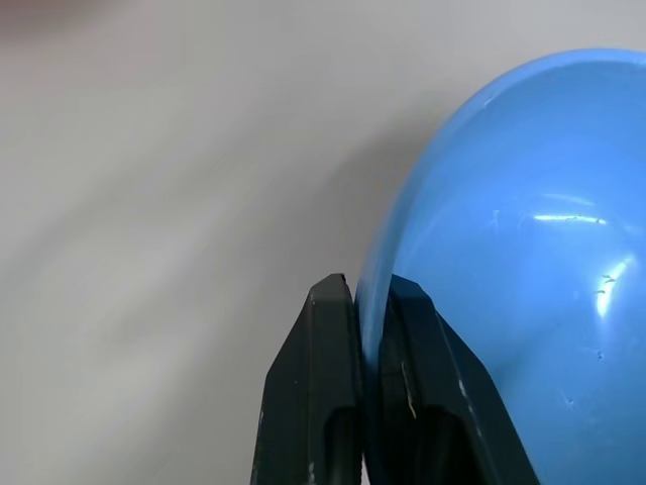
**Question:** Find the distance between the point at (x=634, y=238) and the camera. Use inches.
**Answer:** 5.2 in

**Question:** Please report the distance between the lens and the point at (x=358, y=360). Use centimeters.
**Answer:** 6.5 cm

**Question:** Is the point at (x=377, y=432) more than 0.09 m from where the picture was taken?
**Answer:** nope

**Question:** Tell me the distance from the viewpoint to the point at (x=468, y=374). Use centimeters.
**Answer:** 6.3 cm

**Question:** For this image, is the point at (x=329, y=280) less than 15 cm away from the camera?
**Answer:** yep

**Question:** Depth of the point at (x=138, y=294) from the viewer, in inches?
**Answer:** 5.9 in

